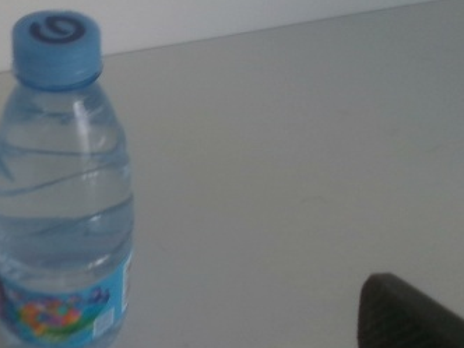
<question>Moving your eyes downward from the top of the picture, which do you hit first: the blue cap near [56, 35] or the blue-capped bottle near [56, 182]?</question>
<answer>the blue cap</answer>
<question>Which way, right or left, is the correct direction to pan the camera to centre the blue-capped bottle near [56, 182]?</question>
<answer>left</answer>
